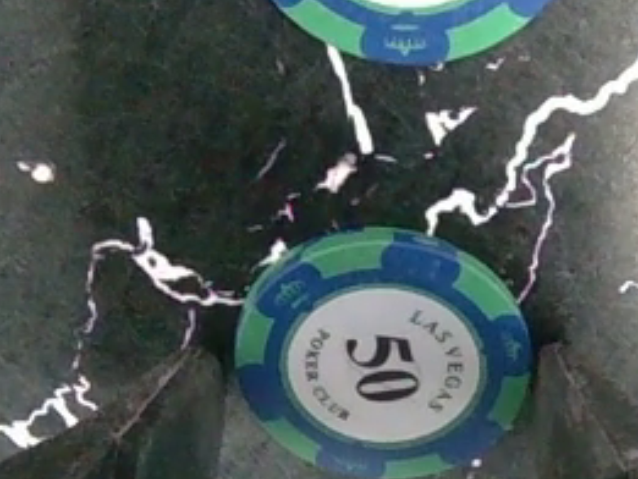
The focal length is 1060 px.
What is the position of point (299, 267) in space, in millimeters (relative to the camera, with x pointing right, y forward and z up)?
(-2, 140, -4)

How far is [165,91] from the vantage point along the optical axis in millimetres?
132

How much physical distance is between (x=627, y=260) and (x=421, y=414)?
0.117 ft

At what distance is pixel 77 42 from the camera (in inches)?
5.13

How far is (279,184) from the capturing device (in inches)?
5.42

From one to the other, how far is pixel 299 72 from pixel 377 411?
0.161 feet

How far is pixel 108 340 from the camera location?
15.3 centimetres

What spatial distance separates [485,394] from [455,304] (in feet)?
0.049

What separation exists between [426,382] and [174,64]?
0.177 feet

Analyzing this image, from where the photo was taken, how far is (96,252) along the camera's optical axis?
0.145m

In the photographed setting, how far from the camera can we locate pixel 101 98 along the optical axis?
13.4 centimetres

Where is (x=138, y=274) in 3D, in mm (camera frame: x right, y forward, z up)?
(-24, 147, -5)

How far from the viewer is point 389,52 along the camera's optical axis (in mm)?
124

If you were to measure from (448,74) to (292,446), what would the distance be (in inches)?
2.31

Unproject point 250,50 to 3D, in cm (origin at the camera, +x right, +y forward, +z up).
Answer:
(-0.8, 12.9, 2.3)

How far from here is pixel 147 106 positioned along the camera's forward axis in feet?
0.439

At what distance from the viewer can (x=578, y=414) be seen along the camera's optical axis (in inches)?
4.38
